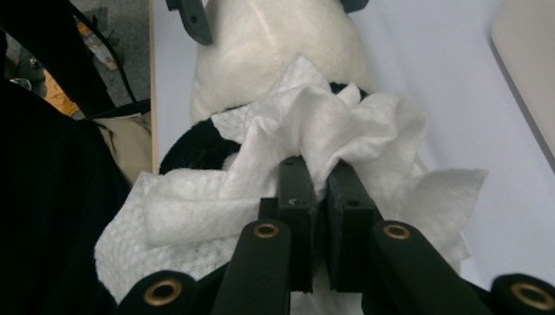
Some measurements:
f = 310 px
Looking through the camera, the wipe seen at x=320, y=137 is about 101 millimetres away.
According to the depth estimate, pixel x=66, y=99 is 1107 millimetres from the camera.
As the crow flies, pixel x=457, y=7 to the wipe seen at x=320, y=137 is 304 millimetres.
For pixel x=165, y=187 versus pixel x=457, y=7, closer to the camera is pixel x=165, y=187.
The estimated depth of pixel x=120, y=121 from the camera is 401 millimetres.
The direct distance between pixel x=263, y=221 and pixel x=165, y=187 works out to 55 millimetres.
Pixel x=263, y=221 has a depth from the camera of 74 millimetres.
